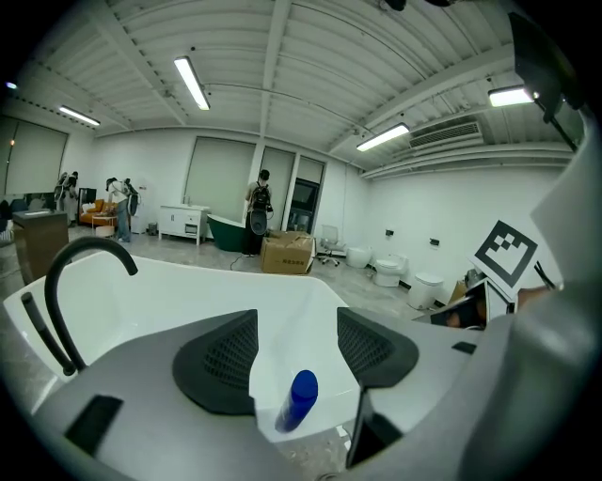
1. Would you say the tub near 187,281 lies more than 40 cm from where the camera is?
Yes
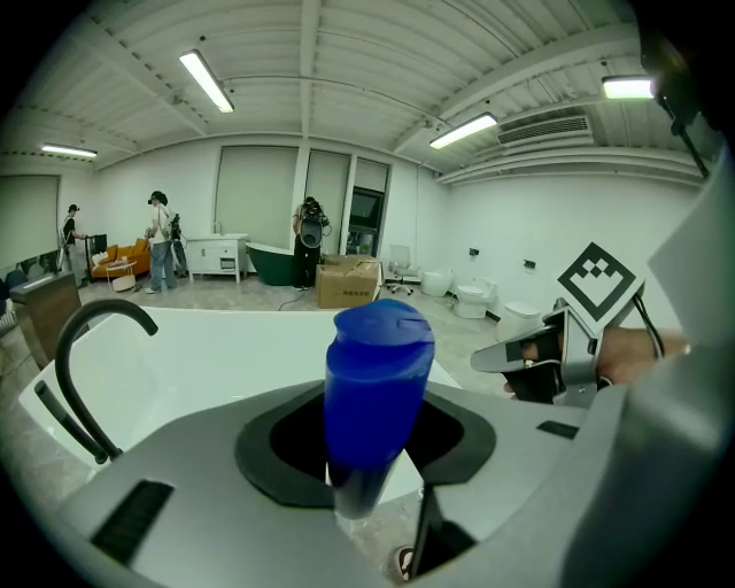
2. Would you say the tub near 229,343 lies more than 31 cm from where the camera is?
Yes
